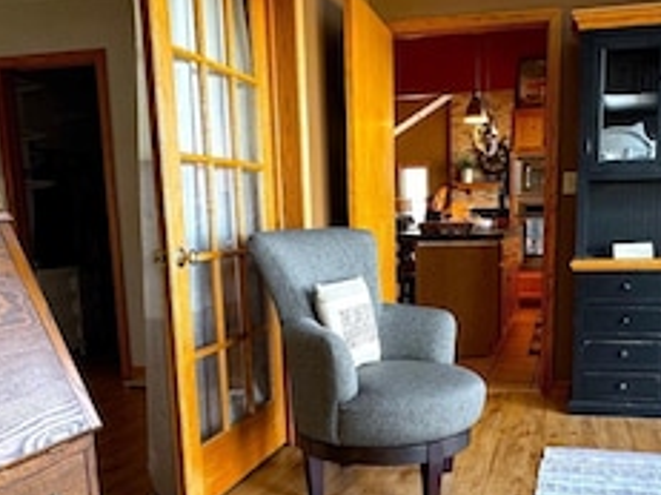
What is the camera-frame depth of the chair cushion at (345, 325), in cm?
276.0
